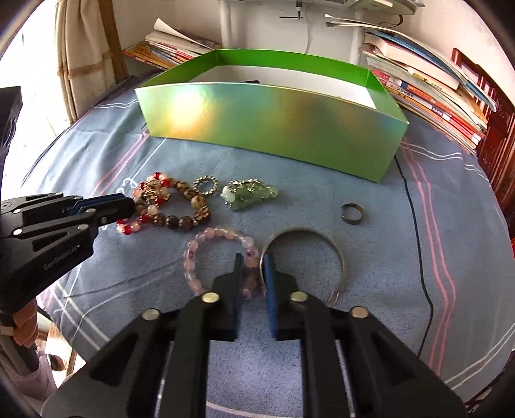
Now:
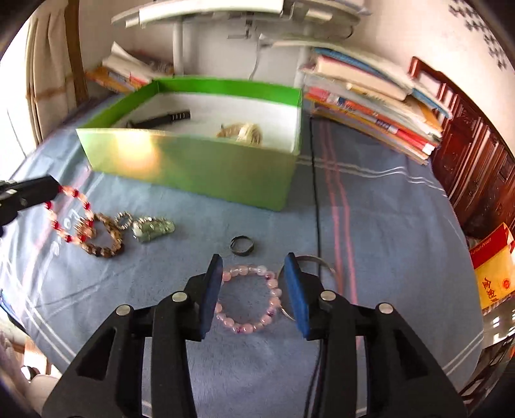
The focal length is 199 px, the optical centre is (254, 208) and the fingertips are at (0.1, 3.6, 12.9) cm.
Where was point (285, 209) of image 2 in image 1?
[381, 181]
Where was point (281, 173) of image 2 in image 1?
[389, 138]
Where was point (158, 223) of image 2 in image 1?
[257, 187]
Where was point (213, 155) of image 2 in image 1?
[317, 111]
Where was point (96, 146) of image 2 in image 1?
[161, 103]
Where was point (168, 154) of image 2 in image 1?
[260, 109]
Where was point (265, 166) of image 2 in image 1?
[374, 130]
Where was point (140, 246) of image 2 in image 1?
[233, 214]
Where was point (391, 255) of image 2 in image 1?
[464, 235]
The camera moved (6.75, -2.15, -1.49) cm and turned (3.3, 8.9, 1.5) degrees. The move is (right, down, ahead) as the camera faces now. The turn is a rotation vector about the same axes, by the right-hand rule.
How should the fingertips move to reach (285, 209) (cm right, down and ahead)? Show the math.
In image 1: (381, 181)
Lens distortion: too large to triangulate
Depth by eye ≈ 20.5 cm
Right of the camera = (x - centre x) * depth / focal length = (285 - 254) * 20.5 / 199 = 3.2 cm
Down from the camera = (y - centre y) * depth / focal length = (209 - 208) * 20.5 / 199 = 0.1 cm
Offset = (right, down, depth) - fingertips = (3.2, 0.1, 20.5) - (0.1, 3.6, 12.9) = (3.1, -3.5, 7.6) cm
Would closing now pinch that exact spot? no
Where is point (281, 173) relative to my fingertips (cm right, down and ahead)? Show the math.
In image 1: (389, 138)
Lens distortion: too large to triangulate
Depth by eye ≈ 16.3 cm
Right of the camera = (x - centre x) * depth / focal length = (281 - 254) * 16.3 / 199 = 2.2 cm
Down from the camera = (y - centre y) * depth / focal length = (173 - 208) * 16.3 / 199 = -2.9 cm
Offset = (right, down, depth) - fingertips = (2.2, -2.9, 16.3) - (0.1, 3.6, 12.9) = (2.1, -6.5, 3.4) cm
Would closing now pinch that exact spot? no
